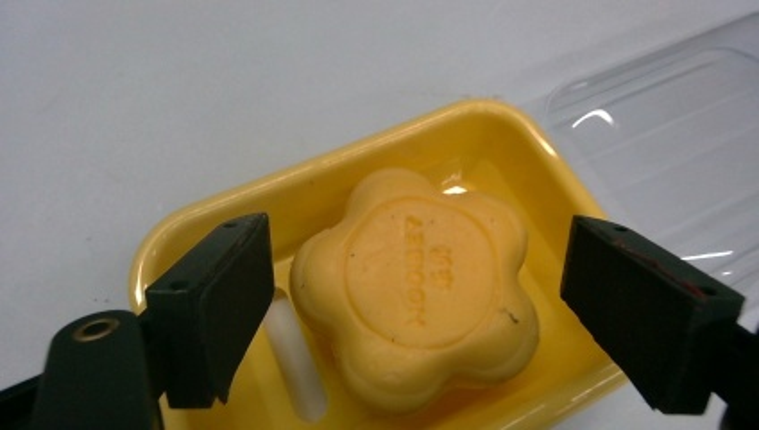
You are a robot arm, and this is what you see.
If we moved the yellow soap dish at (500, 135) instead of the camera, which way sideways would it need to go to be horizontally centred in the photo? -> left
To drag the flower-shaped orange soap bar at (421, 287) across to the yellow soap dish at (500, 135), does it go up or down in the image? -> up
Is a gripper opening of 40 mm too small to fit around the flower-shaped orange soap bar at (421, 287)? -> yes
